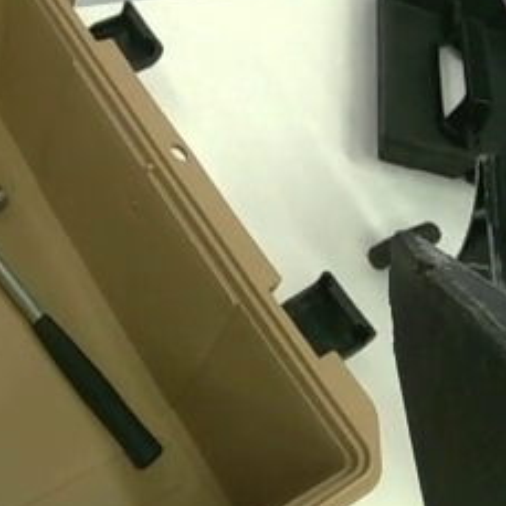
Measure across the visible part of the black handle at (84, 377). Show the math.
Actual size: about 12.8 cm
Endpoints: (36, 320), (153, 461)
Size in pixels = sqrt((153 - 36)^2 + (461 - 320)^2) = 183 px
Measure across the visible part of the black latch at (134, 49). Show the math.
Actual size: about 4.6 cm
Endpoints: (112, 18), (147, 67)
Size in pixels = sqrt((147 - 112)^2 + (67 - 18)^2) = 60 px
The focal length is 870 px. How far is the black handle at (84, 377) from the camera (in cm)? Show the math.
Distance = focal length * actual size / size in pixels = 870 * 12.8 / 183 = 60.9 cm
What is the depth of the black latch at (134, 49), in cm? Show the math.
Distance = focal length * actual size / size in pixels = 870 * 4.6 / 60 = 66.7 cm
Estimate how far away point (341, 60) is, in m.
0.91
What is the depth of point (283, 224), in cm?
75.0
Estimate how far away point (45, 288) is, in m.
0.65
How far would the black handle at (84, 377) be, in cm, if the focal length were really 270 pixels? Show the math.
Distance = focal length * actual size / size in pixels = 270 * 12.8 / 183 = 18.9 cm
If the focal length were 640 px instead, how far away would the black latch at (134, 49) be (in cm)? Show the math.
Distance = focal length * actual size / size in pixels = 640 * 4.6 / 60 = 49.1 cm
